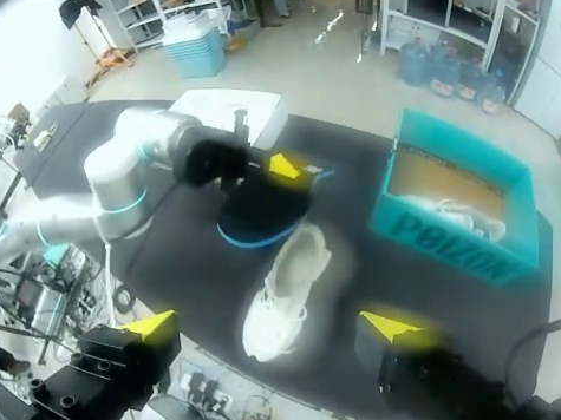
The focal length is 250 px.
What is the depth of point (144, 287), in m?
0.584
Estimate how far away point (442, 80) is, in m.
1.559
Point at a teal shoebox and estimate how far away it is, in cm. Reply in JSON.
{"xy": [439, 163], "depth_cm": 57.1}
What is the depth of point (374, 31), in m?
2.228
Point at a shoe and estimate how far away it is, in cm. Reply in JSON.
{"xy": [276, 312], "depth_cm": 42.1}
